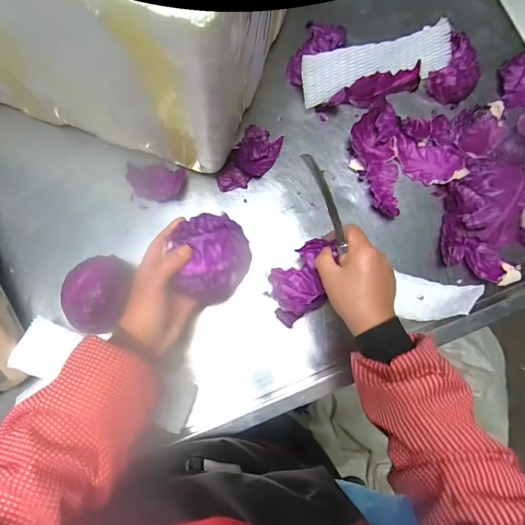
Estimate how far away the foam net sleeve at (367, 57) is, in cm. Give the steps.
Opposite edges: (301, 84), (451, 43)
Actual size ≈ 23.0 cm
Apparent size = √((451 - 301)² + (84 - 43)²) = 156 px
Focal length ≈ 350 px
Depth = focal length × actual size / apparent size = 350 × 23.0 / 156 = 51.6 cm
